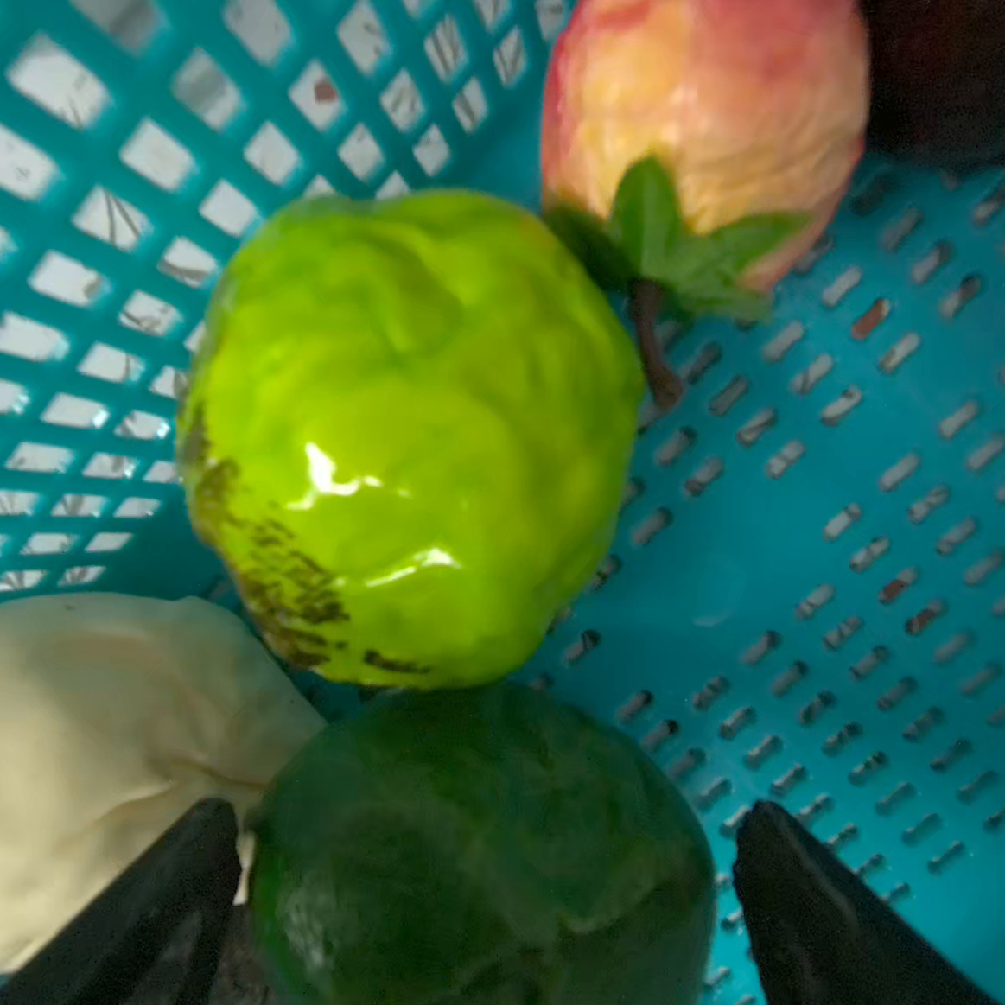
Which half of the photo would you search to find the part of the blue basket @ (948, 610), right or left? -> right
Using clock directions with 12 straight ahead, is the blue basket @ (948, 610) nearer 9 o'clock or 3 o'clock for someone behind the camera facing the same way? -> 3 o'clock
